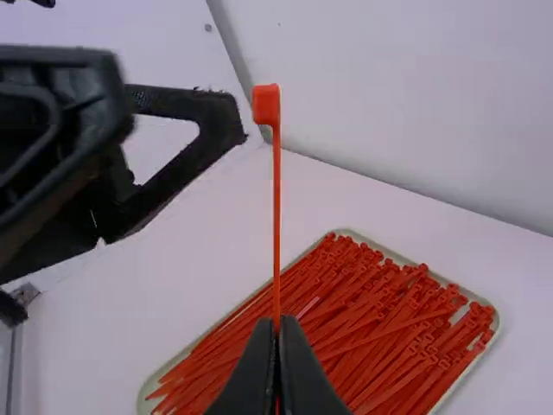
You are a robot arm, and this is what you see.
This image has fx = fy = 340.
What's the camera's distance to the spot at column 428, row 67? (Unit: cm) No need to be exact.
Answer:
Around 44 cm.
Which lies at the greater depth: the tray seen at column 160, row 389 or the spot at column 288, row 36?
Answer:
The spot at column 288, row 36.
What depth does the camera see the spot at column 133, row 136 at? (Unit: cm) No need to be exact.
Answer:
Around 71 cm.
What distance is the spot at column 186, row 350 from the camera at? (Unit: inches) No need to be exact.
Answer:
Around 18 in.
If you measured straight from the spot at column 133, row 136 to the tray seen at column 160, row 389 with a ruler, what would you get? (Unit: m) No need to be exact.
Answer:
Around 0.50 m.
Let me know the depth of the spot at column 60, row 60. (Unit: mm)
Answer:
Around 62 mm.
